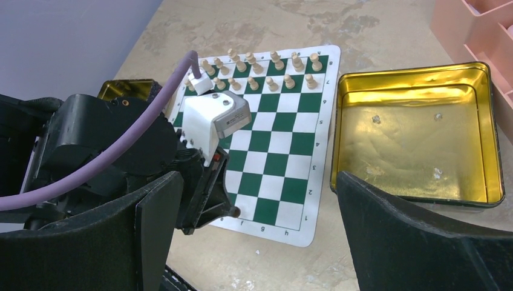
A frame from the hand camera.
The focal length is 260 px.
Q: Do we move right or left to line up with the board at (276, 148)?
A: Right, that's it.
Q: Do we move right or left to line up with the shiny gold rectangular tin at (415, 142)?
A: Right, that's it.
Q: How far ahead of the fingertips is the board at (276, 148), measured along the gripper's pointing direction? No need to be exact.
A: 19 cm.
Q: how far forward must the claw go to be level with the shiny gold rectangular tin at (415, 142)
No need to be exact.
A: I'd say 14 cm.
